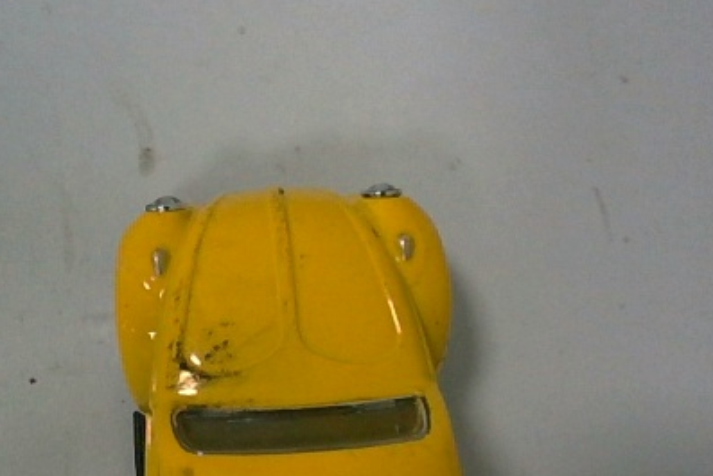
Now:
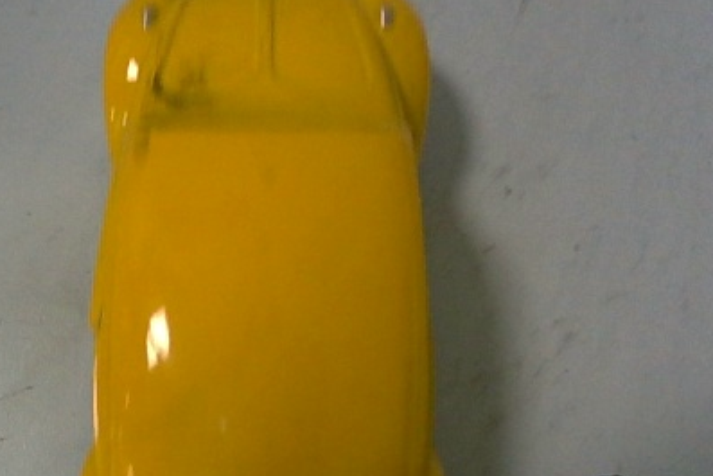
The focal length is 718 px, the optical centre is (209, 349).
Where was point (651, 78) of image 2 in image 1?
out of view
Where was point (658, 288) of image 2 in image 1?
out of view
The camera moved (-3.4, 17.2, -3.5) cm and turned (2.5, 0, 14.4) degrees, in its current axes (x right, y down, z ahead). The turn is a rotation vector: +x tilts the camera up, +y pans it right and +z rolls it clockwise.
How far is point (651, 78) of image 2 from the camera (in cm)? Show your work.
Match in image 1: out of view, so can't triangulate
Depth by eye ~ 12.3 cm
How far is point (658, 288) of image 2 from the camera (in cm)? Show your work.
Match in image 1: out of view, so can't triangulate
Depth by eye ~ 11.3 cm
